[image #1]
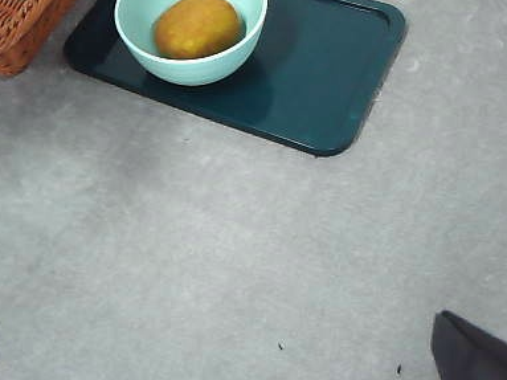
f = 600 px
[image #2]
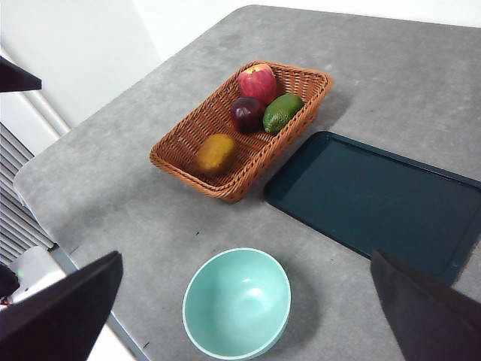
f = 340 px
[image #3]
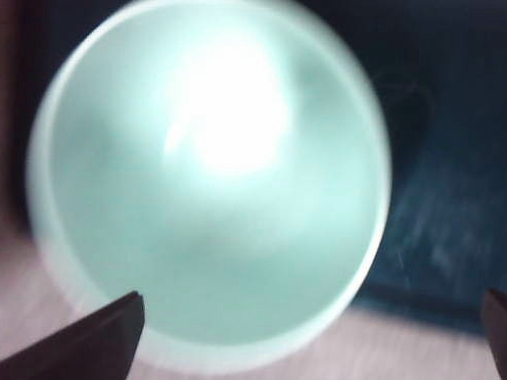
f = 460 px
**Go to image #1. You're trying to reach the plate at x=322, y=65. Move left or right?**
right

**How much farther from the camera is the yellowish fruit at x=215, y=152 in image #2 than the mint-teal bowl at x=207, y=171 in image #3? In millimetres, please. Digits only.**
332

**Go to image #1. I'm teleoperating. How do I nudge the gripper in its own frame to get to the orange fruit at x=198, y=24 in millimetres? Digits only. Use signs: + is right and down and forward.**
-11, -22, 383

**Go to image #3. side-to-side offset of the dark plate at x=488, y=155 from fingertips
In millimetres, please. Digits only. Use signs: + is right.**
71

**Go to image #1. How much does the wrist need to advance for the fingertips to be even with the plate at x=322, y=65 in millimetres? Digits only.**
396

